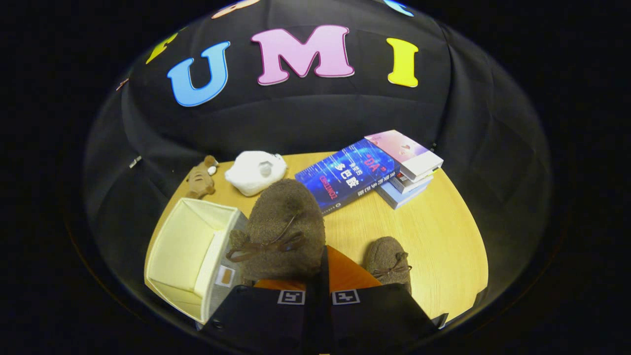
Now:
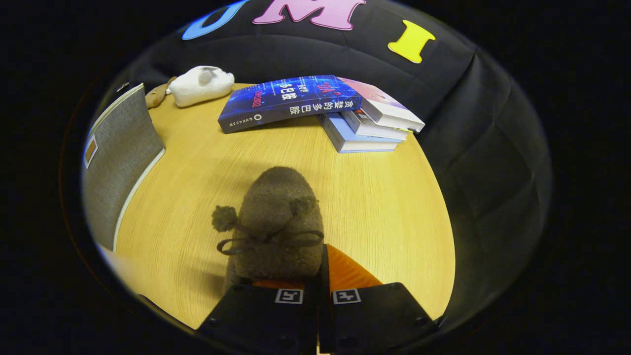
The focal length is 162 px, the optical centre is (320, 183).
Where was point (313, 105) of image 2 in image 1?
[371, 185]
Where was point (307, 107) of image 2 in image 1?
[368, 188]
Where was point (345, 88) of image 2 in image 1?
[385, 160]
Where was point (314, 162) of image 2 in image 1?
[385, 223]
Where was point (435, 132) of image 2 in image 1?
[448, 142]
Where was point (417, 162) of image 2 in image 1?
[445, 191]
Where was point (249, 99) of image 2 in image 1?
[321, 189]
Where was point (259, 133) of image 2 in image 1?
[339, 213]
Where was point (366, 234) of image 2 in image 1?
[426, 256]
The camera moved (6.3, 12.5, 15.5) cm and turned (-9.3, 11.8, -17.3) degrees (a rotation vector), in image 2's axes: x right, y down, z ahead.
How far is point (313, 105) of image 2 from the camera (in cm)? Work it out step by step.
Same point in image 1: (371, 185)
Lens distortion: too large to triangulate
Estimated depth ≈ 25.8 cm
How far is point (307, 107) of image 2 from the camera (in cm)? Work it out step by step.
Same point in image 1: (368, 188)
Lens distortion: too large to triangulate
Estimated depth ≈ 25.9 cm
